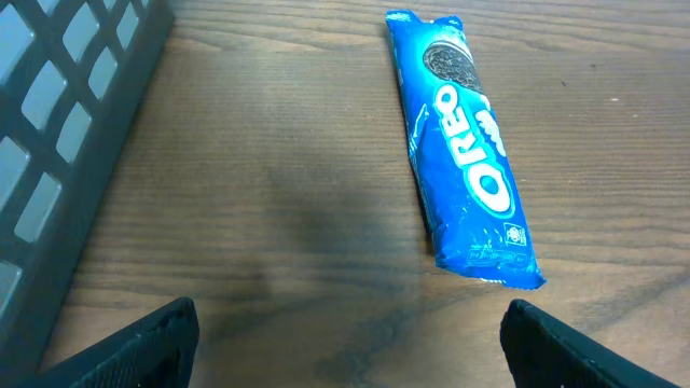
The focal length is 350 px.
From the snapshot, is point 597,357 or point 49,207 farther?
point 49,207

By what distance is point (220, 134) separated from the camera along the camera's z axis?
21.9cm

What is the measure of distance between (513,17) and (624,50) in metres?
0.09

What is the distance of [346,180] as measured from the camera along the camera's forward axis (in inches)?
8.28

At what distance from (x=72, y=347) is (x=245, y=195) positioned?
0.10m

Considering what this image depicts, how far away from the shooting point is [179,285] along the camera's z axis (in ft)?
0.57

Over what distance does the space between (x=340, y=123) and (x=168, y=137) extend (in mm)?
107

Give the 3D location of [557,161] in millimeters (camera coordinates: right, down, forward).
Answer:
(138, -22, 229)

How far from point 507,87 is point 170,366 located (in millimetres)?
265

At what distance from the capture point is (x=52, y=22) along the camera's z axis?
12.9 cm

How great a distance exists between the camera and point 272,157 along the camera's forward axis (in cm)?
21.4

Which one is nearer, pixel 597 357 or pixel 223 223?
pixel 597 357

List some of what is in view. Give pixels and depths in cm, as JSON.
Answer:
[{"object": "blue Oreo pack", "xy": [465, 140], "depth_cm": 19.8}, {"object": "large grey plastic basket", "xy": [54, 162], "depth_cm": 13.7}]

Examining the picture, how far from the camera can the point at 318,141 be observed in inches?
8.74

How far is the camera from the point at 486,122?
20.4 cm

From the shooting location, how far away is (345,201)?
0.20 meters

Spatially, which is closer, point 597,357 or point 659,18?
point 597,357

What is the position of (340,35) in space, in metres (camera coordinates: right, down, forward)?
(-0.006, -0.124, 0.271)
